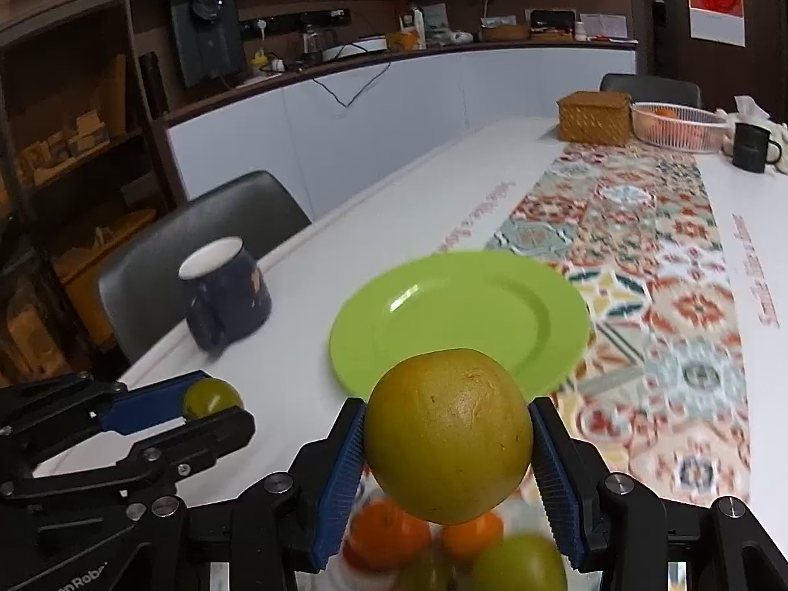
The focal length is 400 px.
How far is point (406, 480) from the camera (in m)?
0.095
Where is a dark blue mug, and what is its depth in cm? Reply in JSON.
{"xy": [227, 293], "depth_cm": 34.9}
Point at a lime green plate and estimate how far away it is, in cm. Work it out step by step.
Location: (501, 304)
Edge pixels: (333, 324), (588, 325)
Size in pixels = √((588 − 333)² + (325 − 324)²) = 255 px
True size ≈ 21.8 cm
Depth = focal length × true size / size in pixels = 400 × 21.8 / 255 = 34.2 cm
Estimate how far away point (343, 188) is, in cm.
132.2
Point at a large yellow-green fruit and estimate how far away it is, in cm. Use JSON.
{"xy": [447, 440], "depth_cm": 9.5}
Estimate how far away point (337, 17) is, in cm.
149.9
